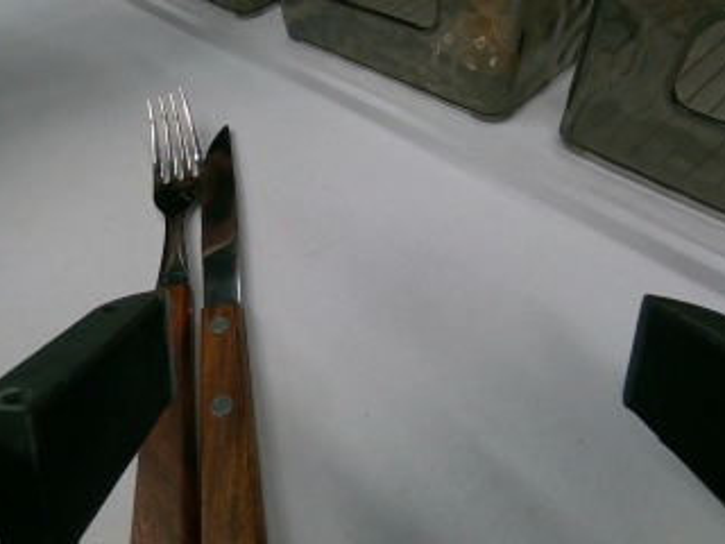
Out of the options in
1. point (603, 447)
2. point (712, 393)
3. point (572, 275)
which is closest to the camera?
point (712, 393)

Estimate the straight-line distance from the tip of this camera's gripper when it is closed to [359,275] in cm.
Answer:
5.8

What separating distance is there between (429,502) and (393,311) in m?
0.06

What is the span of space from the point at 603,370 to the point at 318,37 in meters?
0.21

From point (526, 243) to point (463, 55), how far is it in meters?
0.09

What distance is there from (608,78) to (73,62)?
295 mm

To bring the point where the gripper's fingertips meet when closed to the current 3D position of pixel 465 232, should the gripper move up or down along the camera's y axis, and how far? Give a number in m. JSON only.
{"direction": "up", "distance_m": 0.023}

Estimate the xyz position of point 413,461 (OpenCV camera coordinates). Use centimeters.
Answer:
(1.3, 5.0, 13.0)

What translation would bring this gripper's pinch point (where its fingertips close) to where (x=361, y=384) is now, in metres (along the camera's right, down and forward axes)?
(-0.006, 0.024, 0.032)

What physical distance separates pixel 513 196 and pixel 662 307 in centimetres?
10.7

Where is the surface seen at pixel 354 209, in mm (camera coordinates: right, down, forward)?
(-3, -24, 190)

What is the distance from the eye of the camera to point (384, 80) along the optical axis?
0.797 ft

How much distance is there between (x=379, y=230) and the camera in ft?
0.60

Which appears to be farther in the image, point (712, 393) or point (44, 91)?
point (44, 91)

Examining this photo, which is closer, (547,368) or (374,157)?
(547,368)

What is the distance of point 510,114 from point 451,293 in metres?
0.10

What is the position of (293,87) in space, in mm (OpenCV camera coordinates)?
(-35, -94, 249)

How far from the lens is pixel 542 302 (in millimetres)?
156

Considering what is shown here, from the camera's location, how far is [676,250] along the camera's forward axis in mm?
163

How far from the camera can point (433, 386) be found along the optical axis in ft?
0.47

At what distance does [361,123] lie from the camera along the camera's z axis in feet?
0.73

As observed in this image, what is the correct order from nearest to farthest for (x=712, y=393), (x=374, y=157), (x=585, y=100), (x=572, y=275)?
(x=712, y=393), (x=572, y=275), (x=585, y=100), (x=374, y=157)

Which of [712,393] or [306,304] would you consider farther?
[306,304]

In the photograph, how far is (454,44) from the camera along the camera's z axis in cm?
20.1

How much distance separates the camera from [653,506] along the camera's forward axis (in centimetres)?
11.8

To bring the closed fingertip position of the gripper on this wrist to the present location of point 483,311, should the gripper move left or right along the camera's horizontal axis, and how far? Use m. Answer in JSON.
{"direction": "right", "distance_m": 0.033}

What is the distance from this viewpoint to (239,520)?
11.4 cm
